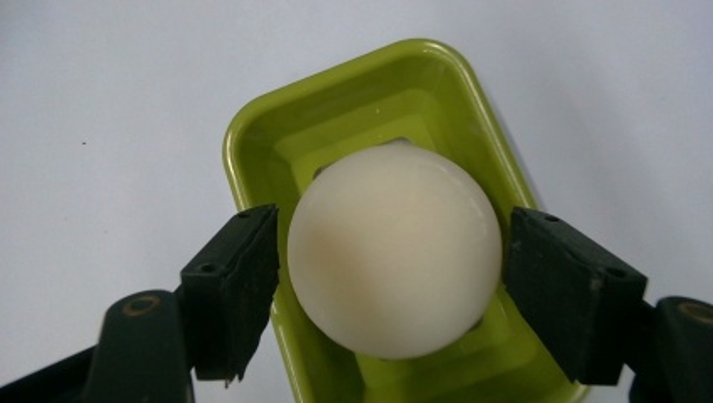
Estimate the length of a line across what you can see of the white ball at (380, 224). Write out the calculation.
True span: about 6.4 cm
Endpoints: (346, 156), (442, 347)
Span in the image = sqrt((442 - 346)^2 + (347 - 156)^2) = 214 px
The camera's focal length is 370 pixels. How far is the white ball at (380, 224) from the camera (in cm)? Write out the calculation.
Depth = focal length * true span / span in the image = 370 * 6.4 / 214 = 11.1 cm
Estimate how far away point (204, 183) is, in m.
0.166
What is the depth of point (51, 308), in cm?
16.5
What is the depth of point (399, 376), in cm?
13.5
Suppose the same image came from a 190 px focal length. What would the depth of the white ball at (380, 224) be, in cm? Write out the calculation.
Depth = focal length * true span / span in the image = 190 * 6.4 / 214 = 5.7 cm
